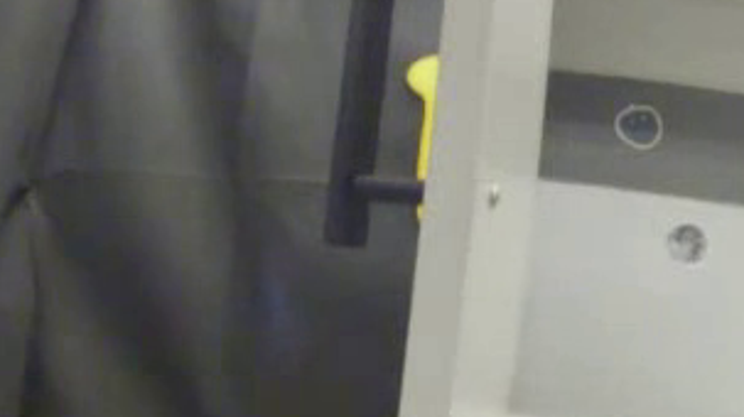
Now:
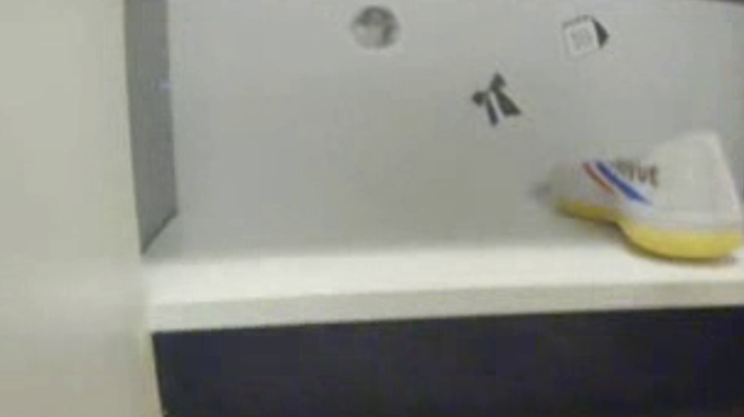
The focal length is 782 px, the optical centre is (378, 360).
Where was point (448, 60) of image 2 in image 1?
[742, 281]
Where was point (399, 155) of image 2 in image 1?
[691, 354]
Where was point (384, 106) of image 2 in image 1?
[685, 315]
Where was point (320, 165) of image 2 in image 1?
[626, 352]
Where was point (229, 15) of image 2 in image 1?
[571, 215]
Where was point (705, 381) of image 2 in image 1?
out of view
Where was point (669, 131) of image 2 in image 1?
out of view
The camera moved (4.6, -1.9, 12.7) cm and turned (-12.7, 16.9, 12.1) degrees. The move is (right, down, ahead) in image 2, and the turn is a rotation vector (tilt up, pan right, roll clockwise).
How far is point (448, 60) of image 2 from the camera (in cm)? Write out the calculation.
Same point in image 1: (742, 281)
Lens distortion: too large to triangulate
Estimated depth ≈ 62.0 cm
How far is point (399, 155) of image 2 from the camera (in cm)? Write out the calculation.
Same point in image 1: (691, 354)
Lens distortion: too large to triangulate
Estimated depth ≈ 65.7 cm
